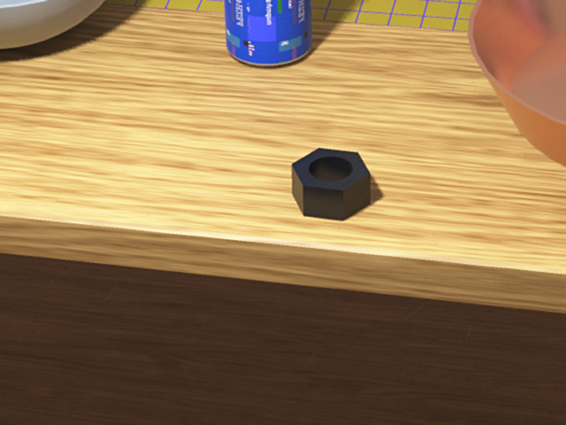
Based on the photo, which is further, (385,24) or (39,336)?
(39,336)

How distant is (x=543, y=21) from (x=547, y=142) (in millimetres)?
140

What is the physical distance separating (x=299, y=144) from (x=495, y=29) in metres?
0.144

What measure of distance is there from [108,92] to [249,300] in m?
0.936

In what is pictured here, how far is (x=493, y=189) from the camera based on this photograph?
114.5 centimetres

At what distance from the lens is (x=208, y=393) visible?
2036 mm

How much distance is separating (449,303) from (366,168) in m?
1.033

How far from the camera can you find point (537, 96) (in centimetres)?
121.5

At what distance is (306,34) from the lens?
4.118ft

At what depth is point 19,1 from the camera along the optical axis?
4.344ft

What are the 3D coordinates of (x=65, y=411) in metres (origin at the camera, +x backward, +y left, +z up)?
(-2.019, 0.212, -0.194)

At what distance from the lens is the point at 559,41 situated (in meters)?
1.267

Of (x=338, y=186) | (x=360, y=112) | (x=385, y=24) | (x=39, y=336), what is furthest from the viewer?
(x=39, y=336)

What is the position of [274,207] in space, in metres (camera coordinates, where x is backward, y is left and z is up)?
(-1.136, 0.005, 0.003)

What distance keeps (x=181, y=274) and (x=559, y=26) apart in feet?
3.220

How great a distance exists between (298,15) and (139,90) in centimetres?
10.6

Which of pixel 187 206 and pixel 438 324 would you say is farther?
pixel 438 324

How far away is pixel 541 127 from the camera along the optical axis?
44.77 inches

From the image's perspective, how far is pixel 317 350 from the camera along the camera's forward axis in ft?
6.850

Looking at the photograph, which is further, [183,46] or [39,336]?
[39,336]

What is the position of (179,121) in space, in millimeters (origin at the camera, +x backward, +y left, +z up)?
(-1210, 60, 53)

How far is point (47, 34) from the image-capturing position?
4.127ft

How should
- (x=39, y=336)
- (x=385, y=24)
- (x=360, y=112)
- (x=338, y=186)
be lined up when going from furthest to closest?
(x=39, y=336) → (x=385, y=24) → (x=360, y=112) → (x=338, y=186)
